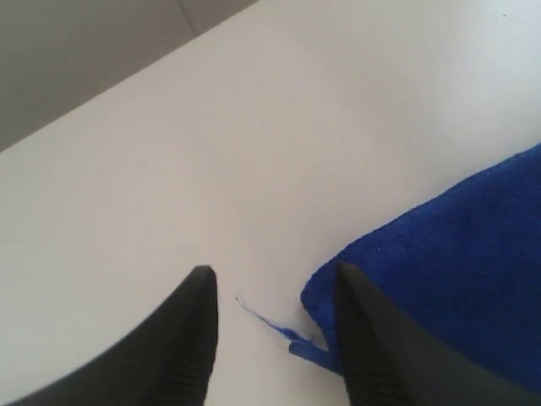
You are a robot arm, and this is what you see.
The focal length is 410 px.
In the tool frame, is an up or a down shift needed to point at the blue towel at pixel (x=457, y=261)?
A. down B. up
A. down
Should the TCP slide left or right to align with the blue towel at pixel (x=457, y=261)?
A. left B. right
B. right
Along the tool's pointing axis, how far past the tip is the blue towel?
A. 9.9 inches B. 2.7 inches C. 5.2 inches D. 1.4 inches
B. 2.7 inches
